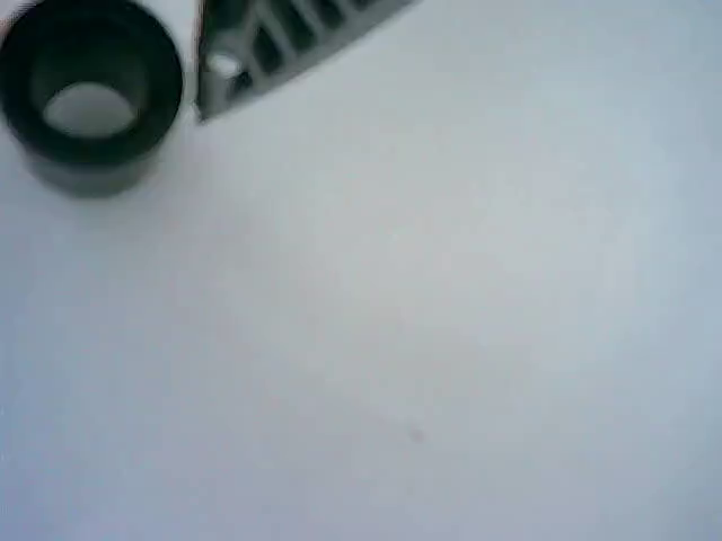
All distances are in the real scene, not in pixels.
[request] Judging from the image, how far is pixel x=282, y=525 from pixel x=579, y=339? Answer in a sentence.
[reply] The real-world distance between pixel x=282, y=525 and pixel x=579, y=339 is approximately 12cm.
[request] Judging from the image, how far is pixel x=335, y=506 from pixel x=349, y=369? Answer in a sentence.
[reply] The real-world distance between pixel x=335, y=506 and pixel x=349, y=369 is approximately 5cm.
[request] Judging from the image, how far is pixel x=248, y=491 from pixel x=563, y=499? Answer in a sentence.
[reply] The real-world distance between pixel x=248, y=491 and pixel x=563, y=499 is approximately 11cm.
[request] What distance is pixel x=335, y=506 from the camera at? Answer in a sentence.
[reply] The photo places pixel x=335, y=506 at a depth of 18cm.
[request] Depth reading at pixel x=248, y=491? Answer in a sentence.
[reply] Pixel x=248, y=491 has a depth from the camera of 18cm.
[request] What's the distance to pixel x=579, y=339 from the camera position? Answer in a sentence.
[reply] Along the camera's viewing axis, pixel x=579, y=339 is 18cm out.
